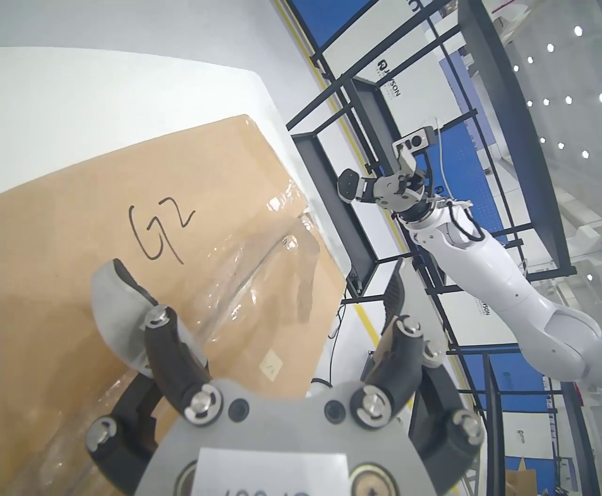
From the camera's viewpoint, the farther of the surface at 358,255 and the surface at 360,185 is the surface at 358,255.
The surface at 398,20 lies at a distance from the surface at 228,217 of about 121.8 inches.
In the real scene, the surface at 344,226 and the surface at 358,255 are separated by 6.4 inches, point to point.
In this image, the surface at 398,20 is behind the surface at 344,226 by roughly 34.6 inches.
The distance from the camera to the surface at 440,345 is 3.3 inches.
